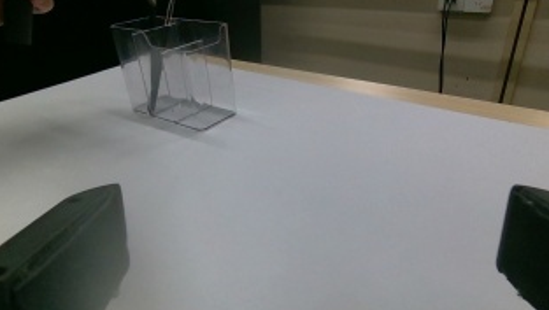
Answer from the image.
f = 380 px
Question: how far away is pixel (374, 111) from the camera in this shot
Answer: Estimated at 42.6 cm.

Question: depth of pixel (435, 293)
Answer: The depth is 20.5 cm.

Question: Does pixel (334, 133) fall at a range of less than 70 cm from the camera? Yes or no?
Answer: yes

Question: camera to pixel (35, 114) longer than camera to pixel (390, 147)? Yes or no?
Answer: yes

Question: In three-dimensional space, how far apart are pixel (435, 293) and pixel (288, 183)?
Answer: About 14.1 cm apart.

Question: In this picture, how far from the camera is pixel (288, 183)?
Answer: The camera is 31.1 cm from pixel (288, 183).

Question: Camera distance of pixel (306, 151)?
Answer: Close to 35.6 cm.

